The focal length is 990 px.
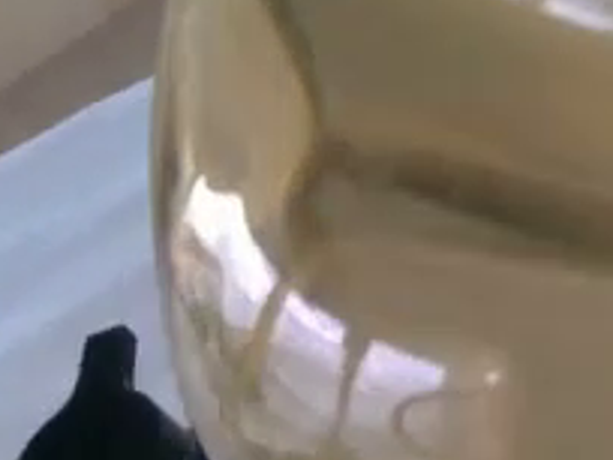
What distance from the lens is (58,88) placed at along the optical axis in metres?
0.600

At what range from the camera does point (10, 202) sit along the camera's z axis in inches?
9.78

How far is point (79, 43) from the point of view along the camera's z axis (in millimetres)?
613

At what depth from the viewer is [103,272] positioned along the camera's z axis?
0.843 ft

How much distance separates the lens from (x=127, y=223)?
9.99 inches
